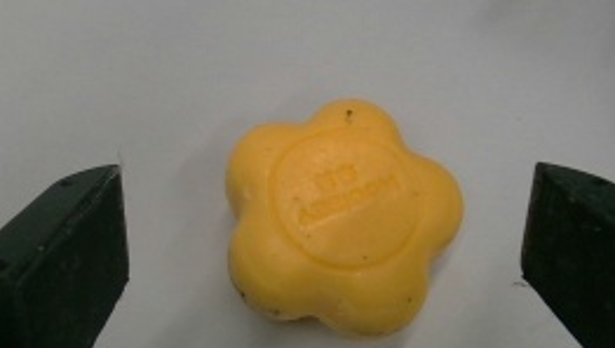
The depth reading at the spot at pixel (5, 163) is 0.160 meters.
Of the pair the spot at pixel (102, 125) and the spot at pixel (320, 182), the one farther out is the spot at pixel (102, 125).
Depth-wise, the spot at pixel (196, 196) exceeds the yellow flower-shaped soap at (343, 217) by 0.036 meters.
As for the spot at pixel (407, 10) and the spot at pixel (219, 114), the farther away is the spot at pixel (407, 10).
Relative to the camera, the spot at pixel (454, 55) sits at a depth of 0.197 meters.
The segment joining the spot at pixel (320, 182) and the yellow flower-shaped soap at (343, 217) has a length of 0.011 meters.
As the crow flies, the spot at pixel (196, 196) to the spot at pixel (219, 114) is 0.032 meters.
